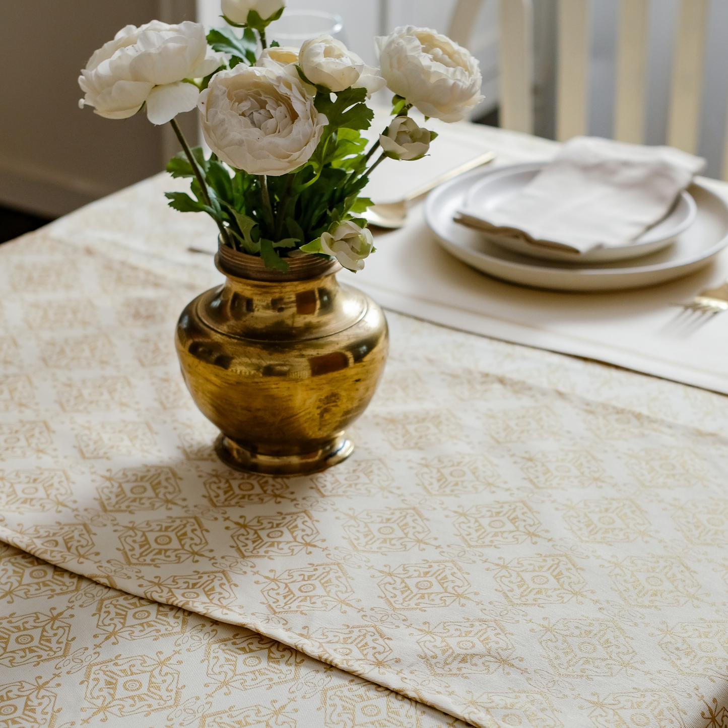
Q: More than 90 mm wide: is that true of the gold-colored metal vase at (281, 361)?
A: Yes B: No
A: A
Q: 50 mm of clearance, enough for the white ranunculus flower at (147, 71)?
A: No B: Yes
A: A
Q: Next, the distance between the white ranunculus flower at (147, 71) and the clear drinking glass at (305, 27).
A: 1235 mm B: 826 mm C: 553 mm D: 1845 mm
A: C
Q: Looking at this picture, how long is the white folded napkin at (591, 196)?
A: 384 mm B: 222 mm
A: B
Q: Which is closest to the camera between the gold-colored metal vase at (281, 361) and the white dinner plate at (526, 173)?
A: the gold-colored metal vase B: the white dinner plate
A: A
